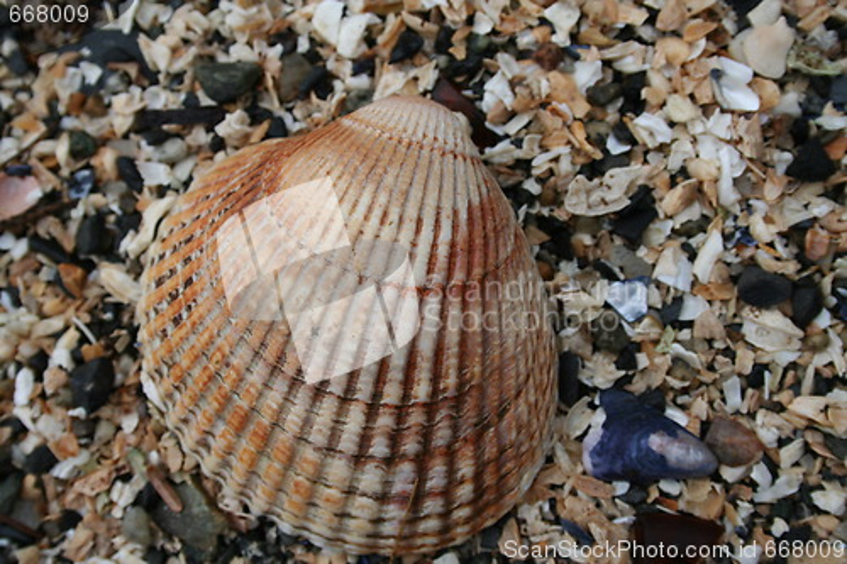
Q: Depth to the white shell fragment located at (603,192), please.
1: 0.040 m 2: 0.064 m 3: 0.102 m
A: 3
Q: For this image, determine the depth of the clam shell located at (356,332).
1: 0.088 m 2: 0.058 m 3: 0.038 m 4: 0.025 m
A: 1
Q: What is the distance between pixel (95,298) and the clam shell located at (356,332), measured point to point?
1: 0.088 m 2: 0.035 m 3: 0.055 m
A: 2
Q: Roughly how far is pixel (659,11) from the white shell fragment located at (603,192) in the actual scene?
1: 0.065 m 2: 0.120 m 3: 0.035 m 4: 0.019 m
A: 4
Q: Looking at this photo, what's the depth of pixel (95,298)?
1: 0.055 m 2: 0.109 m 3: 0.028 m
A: 2
